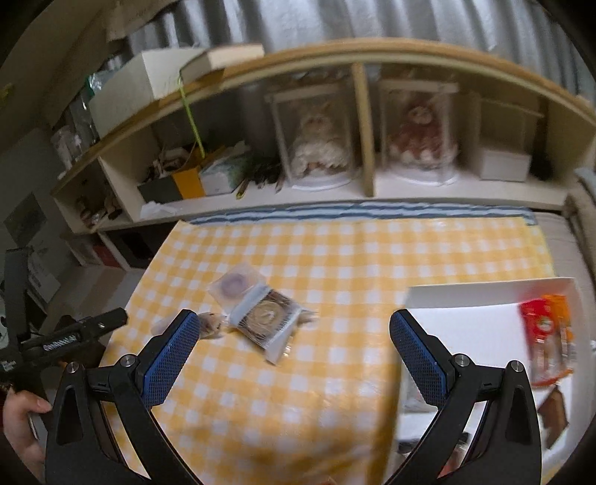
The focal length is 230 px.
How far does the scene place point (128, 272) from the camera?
829 mm

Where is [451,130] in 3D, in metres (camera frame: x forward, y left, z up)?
(0.331, -0.311, 0.224)

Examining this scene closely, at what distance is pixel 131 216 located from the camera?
0.56 meters

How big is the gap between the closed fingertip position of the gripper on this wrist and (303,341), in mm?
143

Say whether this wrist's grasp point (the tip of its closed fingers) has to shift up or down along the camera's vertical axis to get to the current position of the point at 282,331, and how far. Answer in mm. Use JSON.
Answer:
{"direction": "down", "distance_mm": 57}

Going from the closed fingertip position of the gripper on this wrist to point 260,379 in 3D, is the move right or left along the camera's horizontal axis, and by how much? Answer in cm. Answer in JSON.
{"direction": "left", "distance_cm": 3.8}

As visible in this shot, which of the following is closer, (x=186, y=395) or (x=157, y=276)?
(x=186, y=395)

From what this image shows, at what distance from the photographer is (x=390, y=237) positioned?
1.033 feet

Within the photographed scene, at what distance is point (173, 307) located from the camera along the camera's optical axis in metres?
0.31

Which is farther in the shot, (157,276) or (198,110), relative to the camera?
(198,110)

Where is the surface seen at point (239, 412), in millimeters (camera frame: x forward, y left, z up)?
(201, 60, -186)

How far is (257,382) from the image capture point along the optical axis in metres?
0.22

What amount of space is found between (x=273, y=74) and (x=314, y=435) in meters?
0.47

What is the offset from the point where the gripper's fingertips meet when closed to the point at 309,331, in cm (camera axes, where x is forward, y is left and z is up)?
(12.8, -1.8, -6.6)

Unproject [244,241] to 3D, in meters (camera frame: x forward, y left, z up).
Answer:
(0.381, 0.083, 0.005)

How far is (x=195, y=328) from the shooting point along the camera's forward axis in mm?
97

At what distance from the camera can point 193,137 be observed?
0.62 m

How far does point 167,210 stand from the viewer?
55.8 centimetres

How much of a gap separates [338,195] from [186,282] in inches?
12.27

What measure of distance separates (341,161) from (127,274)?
0.97m

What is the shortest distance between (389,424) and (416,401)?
3.5 cm

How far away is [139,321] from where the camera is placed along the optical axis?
0.976 ft

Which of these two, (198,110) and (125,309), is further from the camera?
(198,110)

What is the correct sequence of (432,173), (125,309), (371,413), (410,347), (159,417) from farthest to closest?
(432,173)
(125,309)
(159,417)
(371,413)
(410,347)

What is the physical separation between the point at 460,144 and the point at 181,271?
0.68m

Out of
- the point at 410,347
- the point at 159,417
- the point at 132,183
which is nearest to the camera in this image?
the point at 410,347

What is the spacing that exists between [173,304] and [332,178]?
0.37 m
